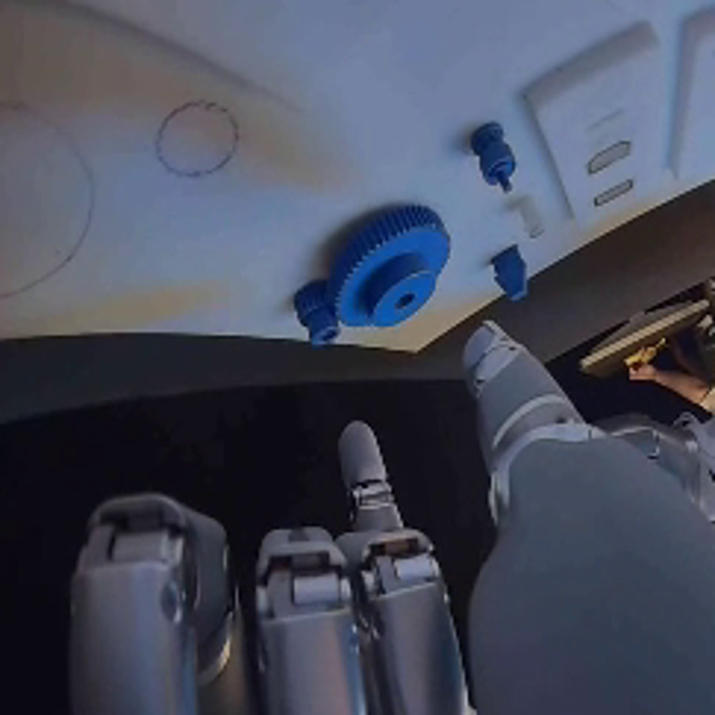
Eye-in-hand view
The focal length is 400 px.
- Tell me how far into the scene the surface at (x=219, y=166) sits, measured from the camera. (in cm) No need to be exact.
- 12 cm.
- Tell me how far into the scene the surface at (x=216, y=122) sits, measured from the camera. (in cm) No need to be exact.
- 11 cm.
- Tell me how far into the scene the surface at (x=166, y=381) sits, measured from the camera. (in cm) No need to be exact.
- 24 cm.
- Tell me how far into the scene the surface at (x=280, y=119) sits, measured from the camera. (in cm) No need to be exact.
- 12 cm.
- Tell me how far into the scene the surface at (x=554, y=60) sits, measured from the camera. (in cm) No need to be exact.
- 12 cm.
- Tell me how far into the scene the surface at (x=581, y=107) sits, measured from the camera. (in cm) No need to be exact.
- 13 cm.
